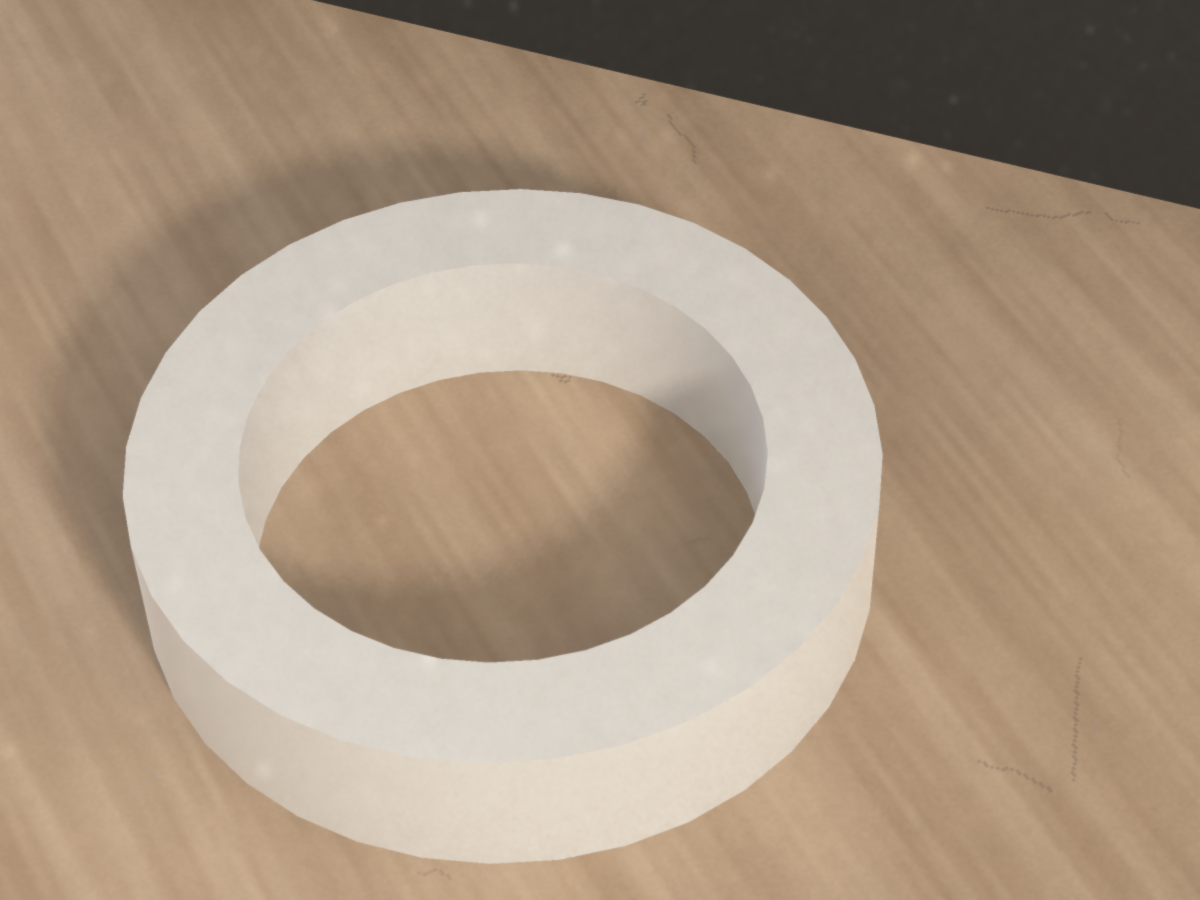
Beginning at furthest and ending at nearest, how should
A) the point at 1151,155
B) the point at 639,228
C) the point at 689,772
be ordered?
the point at 1151,155 > the point at 639,228 > the point at 689,772

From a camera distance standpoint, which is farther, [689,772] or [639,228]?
[639,228]

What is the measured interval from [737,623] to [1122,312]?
107mm

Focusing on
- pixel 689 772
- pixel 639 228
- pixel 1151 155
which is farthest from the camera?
pixel 1151 155

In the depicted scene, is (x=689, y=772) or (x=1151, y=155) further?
(x=1151, y=155)

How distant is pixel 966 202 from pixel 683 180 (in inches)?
1.88

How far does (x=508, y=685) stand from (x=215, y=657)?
40mm

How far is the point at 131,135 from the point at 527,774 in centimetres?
16.6

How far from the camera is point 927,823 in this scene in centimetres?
38.5

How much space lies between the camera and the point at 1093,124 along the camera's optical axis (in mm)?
459

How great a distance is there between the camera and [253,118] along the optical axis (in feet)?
1.58

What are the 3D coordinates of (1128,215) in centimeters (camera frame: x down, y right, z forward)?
(-3.9, 8.8, 46.3)

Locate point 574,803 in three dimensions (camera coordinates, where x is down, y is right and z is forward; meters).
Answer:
(0.047, -0.003, 0.372)

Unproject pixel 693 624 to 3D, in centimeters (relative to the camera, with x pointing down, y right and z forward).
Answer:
(2.4, 1.3, 37.8)

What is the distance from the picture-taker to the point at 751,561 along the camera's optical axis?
38.5cm

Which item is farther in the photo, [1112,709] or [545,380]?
[545,380]

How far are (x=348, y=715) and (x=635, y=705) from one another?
3.8cm

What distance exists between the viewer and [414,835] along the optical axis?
1.242 feet

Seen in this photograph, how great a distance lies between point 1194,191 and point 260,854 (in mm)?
193

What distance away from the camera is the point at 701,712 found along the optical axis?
368 millimetres

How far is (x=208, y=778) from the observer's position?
39.1 cm

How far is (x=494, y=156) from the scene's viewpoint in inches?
18.71

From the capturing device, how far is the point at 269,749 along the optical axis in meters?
0.38
